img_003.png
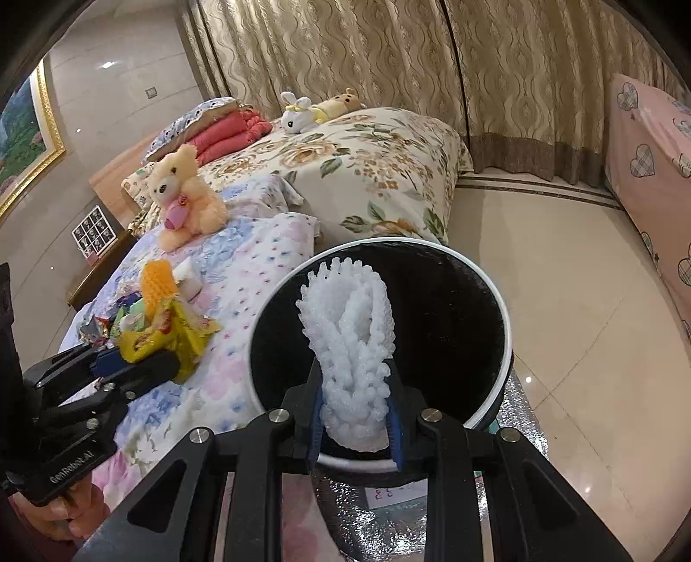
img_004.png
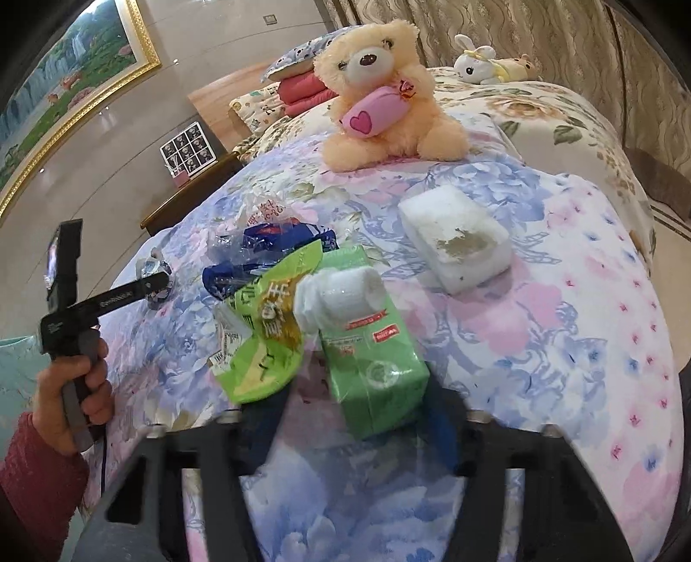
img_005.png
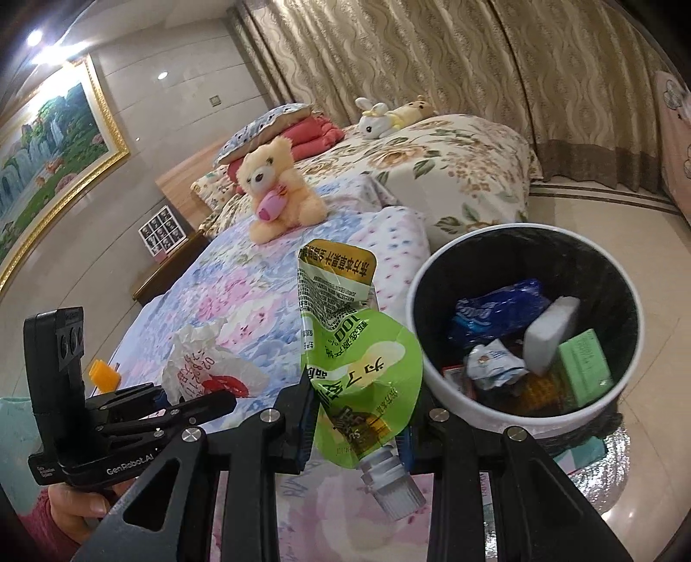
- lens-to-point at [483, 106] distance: 1.11 m
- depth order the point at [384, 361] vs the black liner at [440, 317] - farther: the black liner at [440, 317]
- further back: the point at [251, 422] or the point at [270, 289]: the point at [270, 289]
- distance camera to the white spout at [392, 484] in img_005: 0.08 m
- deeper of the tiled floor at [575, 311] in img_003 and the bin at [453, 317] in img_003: the tiled floor
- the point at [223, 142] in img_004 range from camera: 1.06 m
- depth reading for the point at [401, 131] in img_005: 0.82 m
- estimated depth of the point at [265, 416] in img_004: 0.08 m
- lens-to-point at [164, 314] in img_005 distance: 0.54 m
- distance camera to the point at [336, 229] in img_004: 0.24 m
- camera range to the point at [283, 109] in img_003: 1.46 m
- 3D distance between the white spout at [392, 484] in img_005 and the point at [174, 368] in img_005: 0.16 m
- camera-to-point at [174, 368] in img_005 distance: 0.15 m
